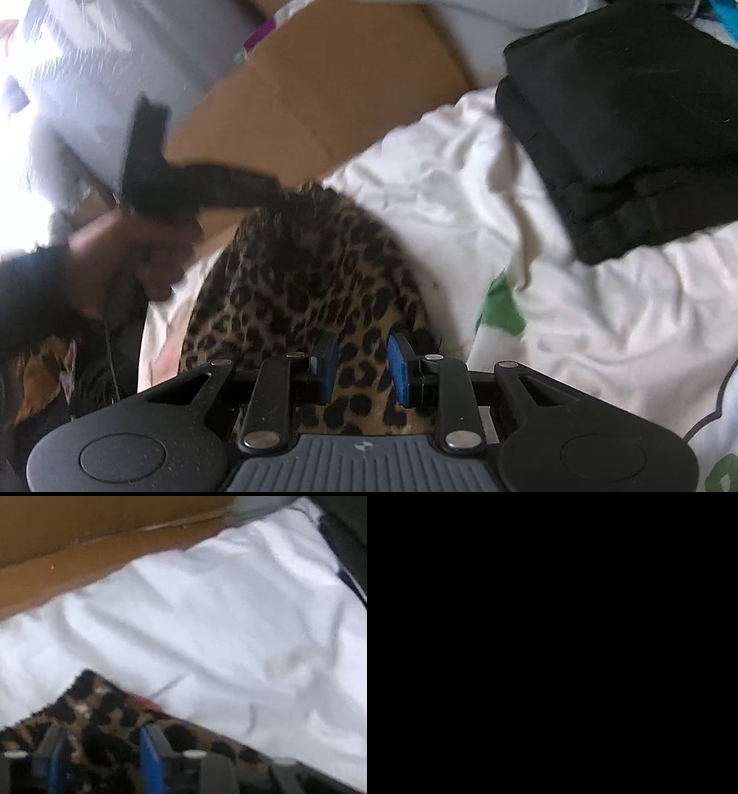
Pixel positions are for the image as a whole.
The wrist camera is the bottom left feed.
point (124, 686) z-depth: 22 centimetres
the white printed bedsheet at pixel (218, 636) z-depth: 25 centimetres
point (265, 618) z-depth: 26 centimetres
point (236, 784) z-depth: 9 centimetres
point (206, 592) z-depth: 26 centimetres
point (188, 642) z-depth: 25 centimetres
